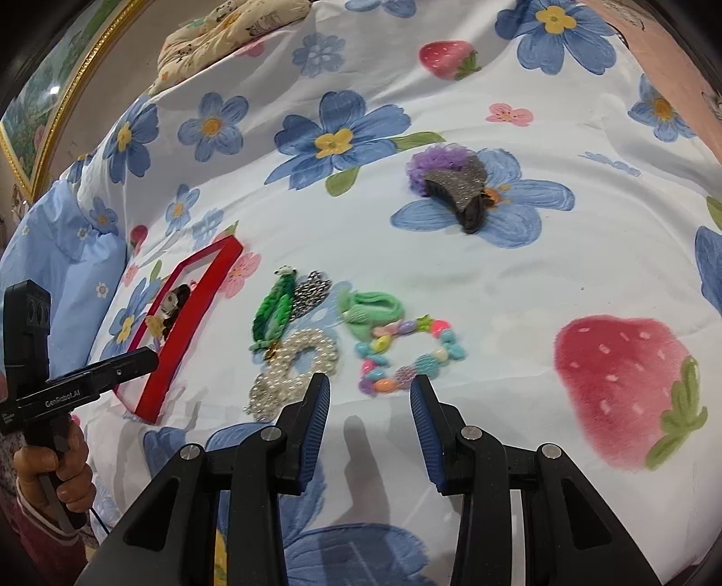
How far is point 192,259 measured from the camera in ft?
1.45

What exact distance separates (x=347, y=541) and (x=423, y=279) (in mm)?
183

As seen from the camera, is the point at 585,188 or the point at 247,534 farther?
the point at 585,188

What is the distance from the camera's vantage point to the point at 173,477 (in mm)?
53

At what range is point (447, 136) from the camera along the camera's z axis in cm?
33.7

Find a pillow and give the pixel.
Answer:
(225, 32)

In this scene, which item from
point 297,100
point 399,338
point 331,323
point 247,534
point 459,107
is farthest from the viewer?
point 297,100

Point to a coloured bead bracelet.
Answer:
(406,355)

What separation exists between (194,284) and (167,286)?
13.5cm

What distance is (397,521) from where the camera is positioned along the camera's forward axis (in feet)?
0.36

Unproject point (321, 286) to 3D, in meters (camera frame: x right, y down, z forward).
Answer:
(-0.041, -0.021, 0.252)

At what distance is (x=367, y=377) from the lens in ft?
0.57

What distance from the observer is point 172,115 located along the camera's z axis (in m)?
0.40

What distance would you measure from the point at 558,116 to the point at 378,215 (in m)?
0.36

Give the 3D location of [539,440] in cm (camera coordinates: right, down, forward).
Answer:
(8.5, 6.4, 10.6)

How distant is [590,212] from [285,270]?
30.0 cm

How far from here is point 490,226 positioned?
0.686ft

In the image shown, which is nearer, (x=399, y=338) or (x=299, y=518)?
(x=299, y=518)

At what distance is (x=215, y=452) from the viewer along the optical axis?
71 millimetres
